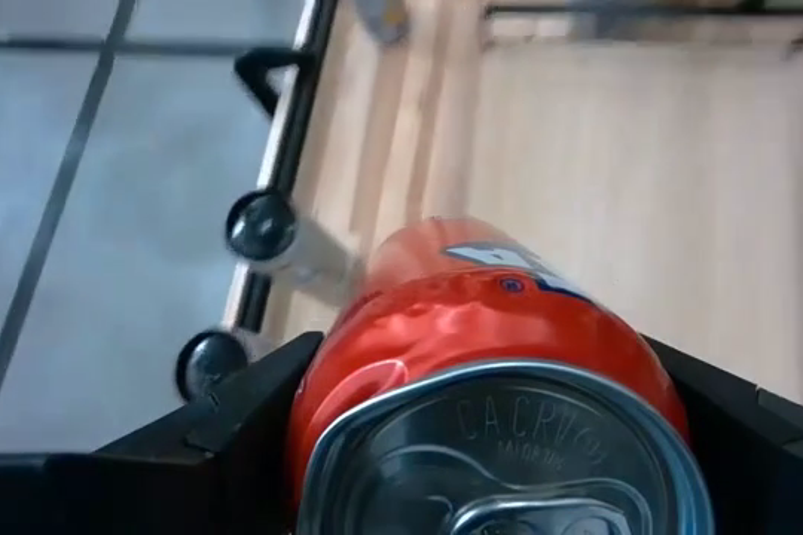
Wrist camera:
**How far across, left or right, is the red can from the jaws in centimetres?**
Left 0.5 centimetres

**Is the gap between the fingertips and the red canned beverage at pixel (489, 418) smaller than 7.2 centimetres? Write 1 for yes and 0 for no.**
1

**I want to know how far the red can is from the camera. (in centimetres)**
6.9 centimetres

